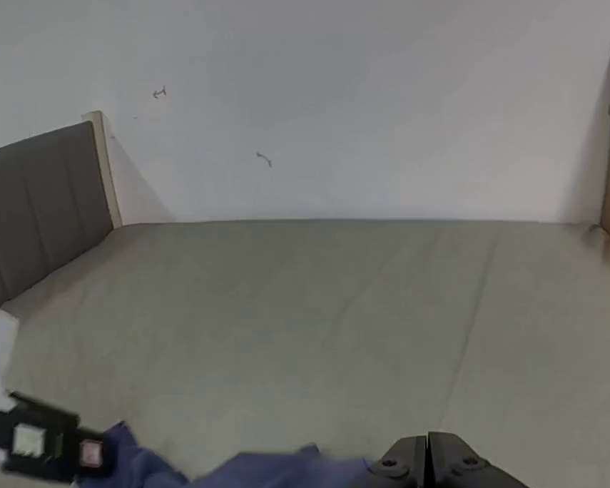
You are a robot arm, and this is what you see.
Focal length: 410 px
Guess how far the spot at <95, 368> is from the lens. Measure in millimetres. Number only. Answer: 565
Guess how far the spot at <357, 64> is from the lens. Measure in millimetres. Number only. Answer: 947
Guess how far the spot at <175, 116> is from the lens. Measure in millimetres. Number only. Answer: 1177
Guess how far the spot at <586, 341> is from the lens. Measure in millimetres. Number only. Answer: 451
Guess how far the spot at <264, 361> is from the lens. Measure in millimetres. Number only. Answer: 538
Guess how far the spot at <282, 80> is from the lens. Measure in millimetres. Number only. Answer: 1029
